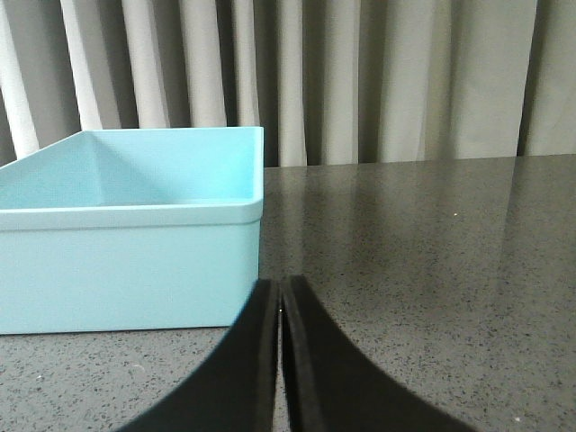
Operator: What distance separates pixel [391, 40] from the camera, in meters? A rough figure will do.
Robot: Somewhere near 0.71 m.
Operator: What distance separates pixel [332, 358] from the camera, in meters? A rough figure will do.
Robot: Somewhere near 0.08 m.
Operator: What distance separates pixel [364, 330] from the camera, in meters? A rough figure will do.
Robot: Somewhere near 0.33 m.
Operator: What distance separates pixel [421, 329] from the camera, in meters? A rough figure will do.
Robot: Somewhere near 0.33 m.
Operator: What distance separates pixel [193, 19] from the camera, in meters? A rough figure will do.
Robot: Somewhere near 0.69 m.
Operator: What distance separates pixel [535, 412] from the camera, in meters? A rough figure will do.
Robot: Somewhere near 0.25 m.
